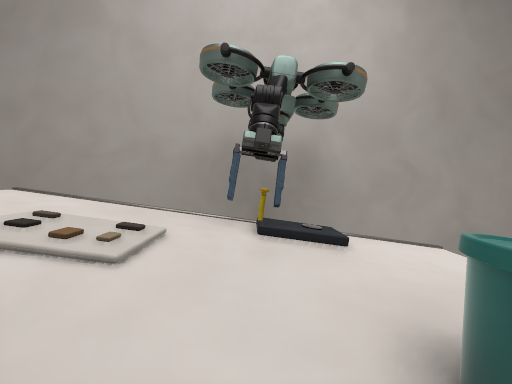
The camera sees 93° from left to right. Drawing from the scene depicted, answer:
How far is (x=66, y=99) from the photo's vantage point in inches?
68.40

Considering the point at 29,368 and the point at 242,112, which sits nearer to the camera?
the point at 29,368

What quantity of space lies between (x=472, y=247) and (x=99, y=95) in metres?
2.161

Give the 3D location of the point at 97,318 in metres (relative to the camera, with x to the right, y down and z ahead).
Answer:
(-0.091, 0.072, 0.139)

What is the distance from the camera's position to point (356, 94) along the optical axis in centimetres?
108.2

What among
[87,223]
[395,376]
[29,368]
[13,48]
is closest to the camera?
[29,368]

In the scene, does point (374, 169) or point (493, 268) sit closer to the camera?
point (493, 268)

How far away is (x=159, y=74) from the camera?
1.743 meters

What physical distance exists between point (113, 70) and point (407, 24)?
2154 millimetres

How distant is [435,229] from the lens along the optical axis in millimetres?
1843

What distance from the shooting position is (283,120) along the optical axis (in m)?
1.088

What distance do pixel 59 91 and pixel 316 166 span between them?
193.1cm

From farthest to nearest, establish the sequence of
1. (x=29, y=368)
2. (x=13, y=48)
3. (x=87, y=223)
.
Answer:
(x=13, y=48)
(x=87, y=223)
(x=29, y=368)

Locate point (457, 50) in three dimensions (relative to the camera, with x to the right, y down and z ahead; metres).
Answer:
(1.483, -1.041, 1.782)

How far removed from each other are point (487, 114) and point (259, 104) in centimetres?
218.1

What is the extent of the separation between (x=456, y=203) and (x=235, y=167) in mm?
2071

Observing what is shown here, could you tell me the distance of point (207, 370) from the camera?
113 millimetres

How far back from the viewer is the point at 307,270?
0.271m

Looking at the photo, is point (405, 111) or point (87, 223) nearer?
point (87, 223)

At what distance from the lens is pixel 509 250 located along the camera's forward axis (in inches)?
3.79

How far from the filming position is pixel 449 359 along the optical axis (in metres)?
0.147

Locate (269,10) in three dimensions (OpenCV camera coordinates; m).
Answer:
(0.097, -1.303, 1.739)

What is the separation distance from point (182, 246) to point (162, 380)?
19.5 cm
